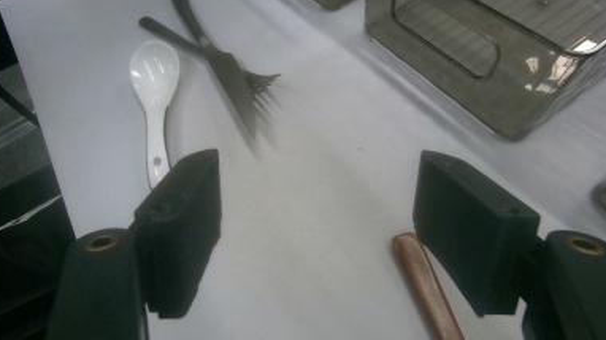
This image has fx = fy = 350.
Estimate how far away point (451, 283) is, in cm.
18.5
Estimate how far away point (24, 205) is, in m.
0.39
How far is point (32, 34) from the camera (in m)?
0.36
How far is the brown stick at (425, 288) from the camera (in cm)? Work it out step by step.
True size ≈ 1.4 cm
Endpoints: (414, 294), (439, 283)
Size in the image = √((439 - 414)² + (294 - 283)²) = 27 px
Depth = focal length × true size / size in the image = 350 × 1.4 / 27 = 18.1 cm
